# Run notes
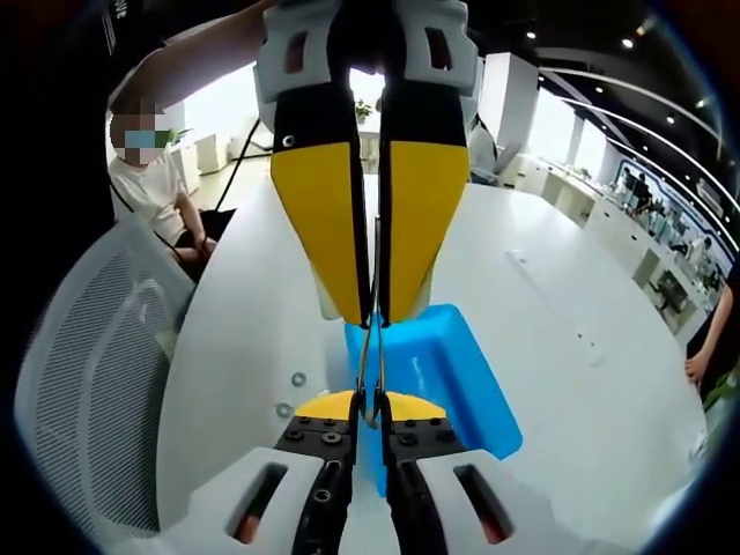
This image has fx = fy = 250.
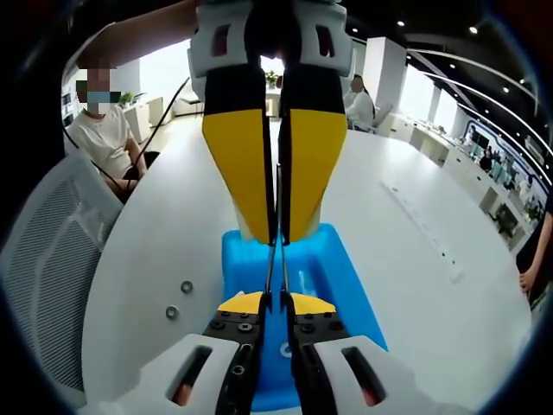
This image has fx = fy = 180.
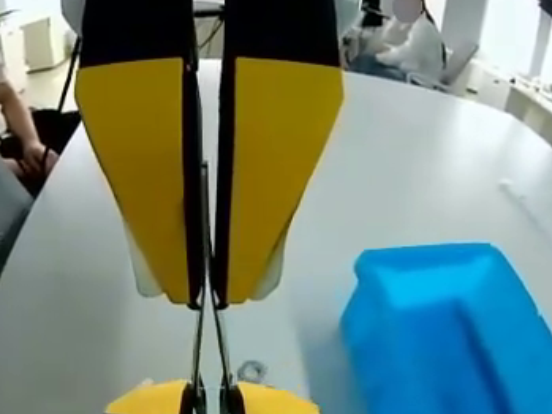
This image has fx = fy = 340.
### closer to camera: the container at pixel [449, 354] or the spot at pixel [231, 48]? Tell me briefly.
The closer one is the spot at pixel [231, 48].

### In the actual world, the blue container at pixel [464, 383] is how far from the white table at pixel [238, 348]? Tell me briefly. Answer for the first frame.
25.1 cm

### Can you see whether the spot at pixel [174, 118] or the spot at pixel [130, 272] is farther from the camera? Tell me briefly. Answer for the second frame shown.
The spot at pixel [174, 118].

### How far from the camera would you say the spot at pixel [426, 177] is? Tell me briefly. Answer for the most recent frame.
I'd say 37.0 cm.

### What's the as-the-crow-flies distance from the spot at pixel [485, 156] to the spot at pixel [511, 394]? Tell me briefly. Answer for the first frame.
They're about 212.8 cm apart.

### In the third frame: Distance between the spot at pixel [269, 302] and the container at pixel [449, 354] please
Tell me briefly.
It comes to 12.6 cm.

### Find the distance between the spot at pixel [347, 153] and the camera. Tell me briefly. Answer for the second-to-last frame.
It's 50.9 cm away.

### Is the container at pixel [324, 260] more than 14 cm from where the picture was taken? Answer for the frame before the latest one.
yes

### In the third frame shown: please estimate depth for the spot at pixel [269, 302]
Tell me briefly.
The camera is 19.8 cm from the spot at pixel [269, 302].

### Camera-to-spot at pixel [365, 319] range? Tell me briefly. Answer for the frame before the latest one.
The camera is 12.8 cm from the spot at pixel [365, 319].

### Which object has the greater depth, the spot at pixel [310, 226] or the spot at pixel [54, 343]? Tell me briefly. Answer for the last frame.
The spot at pixel [310, 226] is the more distant one.

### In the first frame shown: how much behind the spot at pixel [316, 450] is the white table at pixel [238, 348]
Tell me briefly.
Around 18.4 cm deeper.

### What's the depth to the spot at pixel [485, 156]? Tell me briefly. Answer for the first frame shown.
I'd estimate 176.0 cm.

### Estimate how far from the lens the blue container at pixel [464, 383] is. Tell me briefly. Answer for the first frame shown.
Roughly 22.6 cm from the viewpoint.

